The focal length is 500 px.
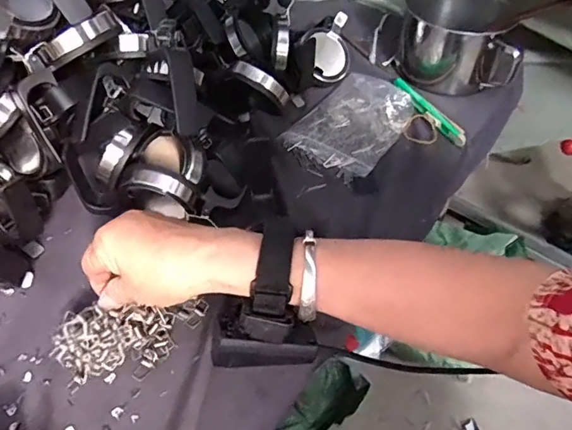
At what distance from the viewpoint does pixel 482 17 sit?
2.098ft

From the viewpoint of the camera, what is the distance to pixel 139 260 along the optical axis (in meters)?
0.333

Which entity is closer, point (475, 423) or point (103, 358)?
point (103, 358)

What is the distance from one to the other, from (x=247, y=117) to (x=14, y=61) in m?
0.254

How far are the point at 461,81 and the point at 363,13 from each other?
20.5 cm

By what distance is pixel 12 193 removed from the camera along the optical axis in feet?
1.270

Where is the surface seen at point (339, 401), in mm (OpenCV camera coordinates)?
(86, 297, 790)

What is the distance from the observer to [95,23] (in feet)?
1.317

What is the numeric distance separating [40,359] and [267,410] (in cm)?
17.7

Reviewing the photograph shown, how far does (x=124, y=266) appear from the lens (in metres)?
0.335

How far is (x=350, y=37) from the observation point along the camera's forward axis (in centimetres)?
71.4

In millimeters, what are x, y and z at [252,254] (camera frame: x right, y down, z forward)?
(-22, 26, 326)

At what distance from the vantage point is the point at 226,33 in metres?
0.547

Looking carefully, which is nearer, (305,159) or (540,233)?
(305,159)

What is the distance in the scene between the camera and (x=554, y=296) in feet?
0.956

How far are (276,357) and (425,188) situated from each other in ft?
0.947

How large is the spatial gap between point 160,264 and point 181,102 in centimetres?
13.8

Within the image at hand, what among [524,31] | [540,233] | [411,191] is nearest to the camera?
[411,191]

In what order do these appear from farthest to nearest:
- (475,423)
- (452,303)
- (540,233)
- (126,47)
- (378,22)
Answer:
(540,233) → (475,423) → (378,22) → (126,47) → (452,303)

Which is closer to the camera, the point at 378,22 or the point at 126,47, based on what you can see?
the point at 126,47

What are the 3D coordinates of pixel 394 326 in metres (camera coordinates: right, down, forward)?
(0.072, 0.074, 0.330)

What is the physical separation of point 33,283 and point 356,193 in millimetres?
306

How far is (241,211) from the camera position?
0.449 m
